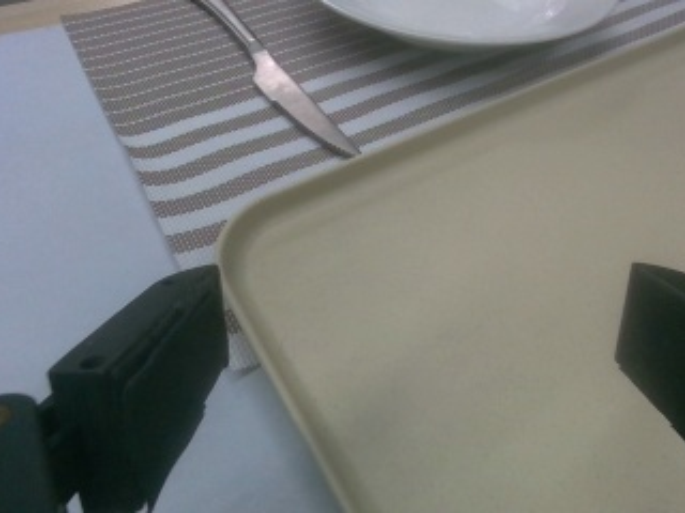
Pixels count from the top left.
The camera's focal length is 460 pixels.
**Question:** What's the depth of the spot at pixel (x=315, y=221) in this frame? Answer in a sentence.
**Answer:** Looking through the camera, the spot at pixel (x=315, y=221) is about 20.0 centimetres away.

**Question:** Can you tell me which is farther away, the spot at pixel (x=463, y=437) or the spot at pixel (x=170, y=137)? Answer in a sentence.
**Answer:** For the spot at pixel (x=463, y=437) versus the spot at pixel (x=170, y=137), the deeper object is the spot at pixel (x=170, y=137).

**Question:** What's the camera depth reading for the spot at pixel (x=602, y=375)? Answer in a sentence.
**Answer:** From the viewpoint of this photo, the spot at pixel (x=602, y=375) is 15.7 centimetres away.

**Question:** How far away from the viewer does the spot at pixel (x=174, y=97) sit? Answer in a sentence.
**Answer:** The spot at pixel (x=174, y=97) has a depth from the camera of 26.4 centimetres.

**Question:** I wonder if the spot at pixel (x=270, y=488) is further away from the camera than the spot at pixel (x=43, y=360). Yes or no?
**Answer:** no

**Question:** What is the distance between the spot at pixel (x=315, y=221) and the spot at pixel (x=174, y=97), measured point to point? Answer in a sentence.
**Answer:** The spot at pixel (x=315, y=221) and the spot at pixel (x=174, y=97) sit about 12.7 centimetres from each other.

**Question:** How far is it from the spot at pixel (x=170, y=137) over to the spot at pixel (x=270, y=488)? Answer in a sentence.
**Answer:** Taking depth into account, the spot at pixel (x=170, y=137) and the spot at pixel (x=270, y=488) are 17.7 centimetres apart.

